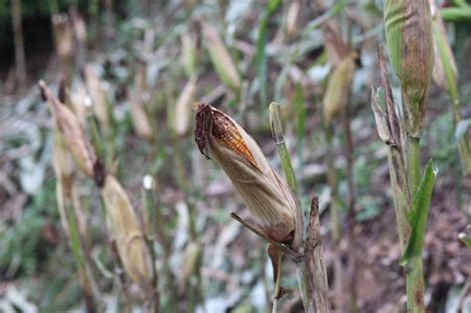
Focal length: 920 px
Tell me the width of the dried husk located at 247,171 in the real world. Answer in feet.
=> 0.2
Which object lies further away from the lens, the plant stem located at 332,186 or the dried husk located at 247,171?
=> plant stem
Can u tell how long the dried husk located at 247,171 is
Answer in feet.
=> 0.7
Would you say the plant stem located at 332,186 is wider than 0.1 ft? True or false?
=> false
